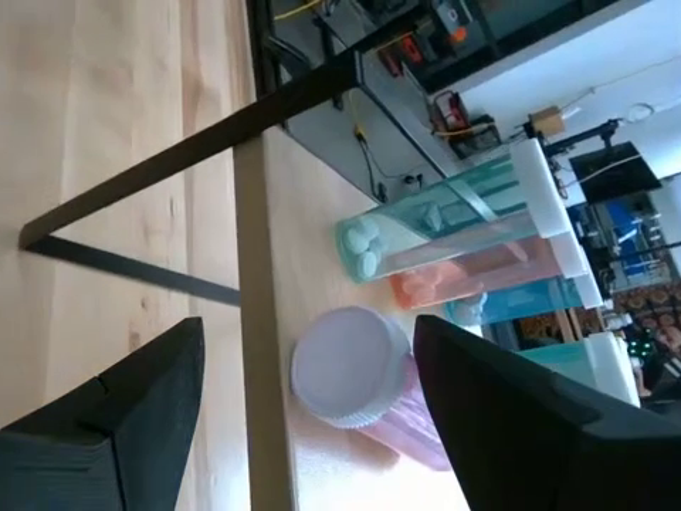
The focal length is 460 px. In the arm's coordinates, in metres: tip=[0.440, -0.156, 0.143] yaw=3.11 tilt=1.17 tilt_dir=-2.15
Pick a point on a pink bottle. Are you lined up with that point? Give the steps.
Pink bottle: at (356, 375)
Spot straight below the gripper: (318, 334)
Gap right in the picture: about 0.002 m
Gap up in the picture: about -0.010 m
Picture right, in the arm's axes = (cos(yaw), sin(yaw)) = (cos(3.11), sin(3.11)) = (-1.000, 0.032)
Picture up, in the arm's axes = (-sin(yaw), cos(yaw)) = (-0.032, -1.000)
Move = gap right * picture right + gap up * picture up = 0.002 * (-1.000, 0.032) + (-0.010) * (-0.032, -1.000) = (-0.002, 0.010) m
Goal = tip + move = (0.440, -0.156) + (-0.002, 0.010) = (0.438, -0.146) m
Length of the move = sqrt((-0.002)^2 + 0.010^2) = 0.010 m
Lined up (within 0.02 m)? 0.010 < 0.02, so yes
